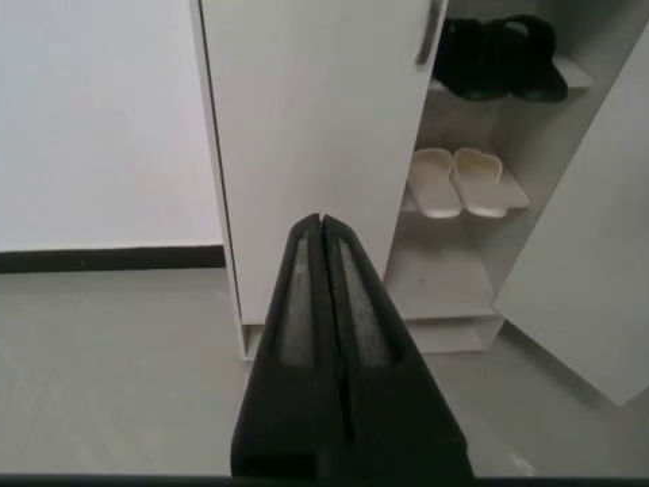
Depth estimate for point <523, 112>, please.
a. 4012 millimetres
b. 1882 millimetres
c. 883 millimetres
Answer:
c. 883 millimetres
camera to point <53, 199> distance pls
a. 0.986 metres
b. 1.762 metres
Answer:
a. 0.986 metres
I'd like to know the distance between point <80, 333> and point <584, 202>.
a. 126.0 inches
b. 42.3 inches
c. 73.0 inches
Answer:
b. 42.3 inches
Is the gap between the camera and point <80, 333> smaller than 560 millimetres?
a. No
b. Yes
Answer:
a. No
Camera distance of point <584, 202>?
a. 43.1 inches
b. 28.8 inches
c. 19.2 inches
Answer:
b. 28.8 inches
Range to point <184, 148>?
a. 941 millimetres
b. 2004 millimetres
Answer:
a. 941 millimetres
